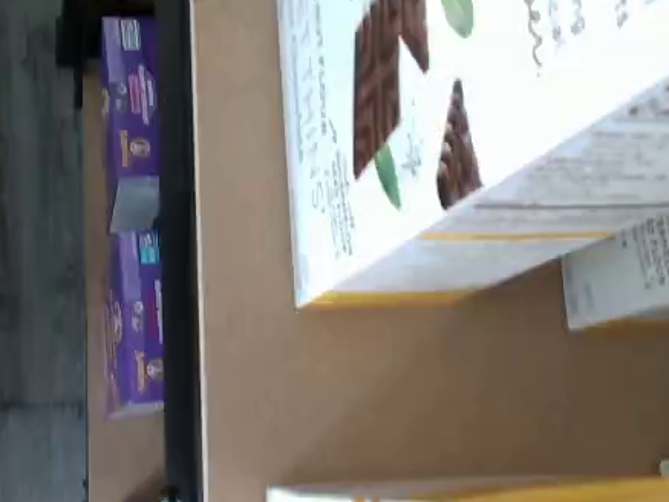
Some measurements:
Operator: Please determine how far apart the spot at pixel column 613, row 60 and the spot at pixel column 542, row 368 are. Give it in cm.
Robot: My estimate is 18.9 cm.
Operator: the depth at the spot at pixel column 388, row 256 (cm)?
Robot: About 21.4 cm from the camera.
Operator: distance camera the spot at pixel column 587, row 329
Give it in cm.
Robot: Around 30.9 cm.
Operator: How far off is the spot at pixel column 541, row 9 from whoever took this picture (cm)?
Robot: 14.4 cm or so.
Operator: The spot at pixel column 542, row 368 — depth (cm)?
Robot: About 30.3 cm from the camera.
